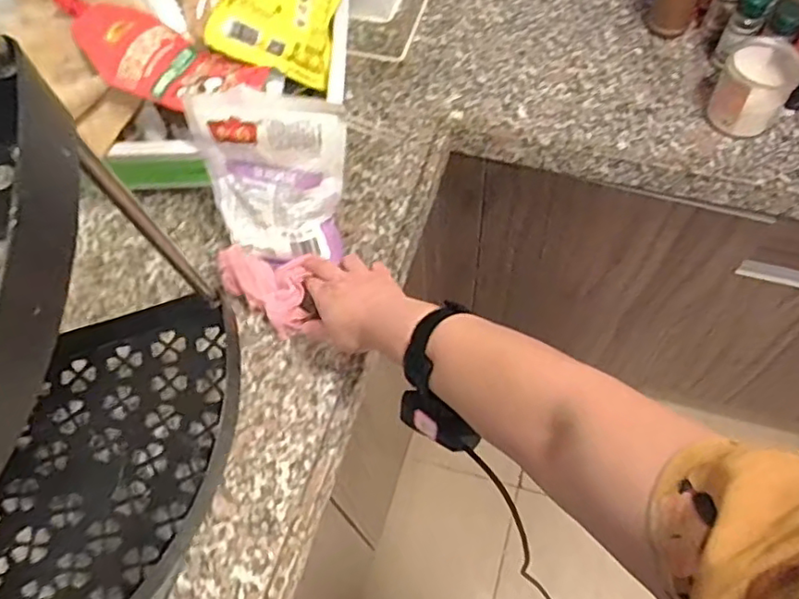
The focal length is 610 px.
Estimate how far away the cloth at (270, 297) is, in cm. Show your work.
Edges: (218, 254), (306, 329)
Actual size: about 12.7 cm
Size in the image = sqrt((306 - 218)^2 + (329 - 254)^2) = 116 px
Distance from the camera = focal length * actual size / size in the image = 610 * 12.7 / 116 = 66.8 cm
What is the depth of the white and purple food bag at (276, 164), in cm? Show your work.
Edges: (272, 93), (274, 263)
Actual size: about 17.5 cm
Size in the image = sqrt((274 - 272)^2 + (263 - 93)^2) = 170 px
Distance from the camera = focal length * actual size / size in the image = 610 * 17.5 / 170 = 62.8 cm
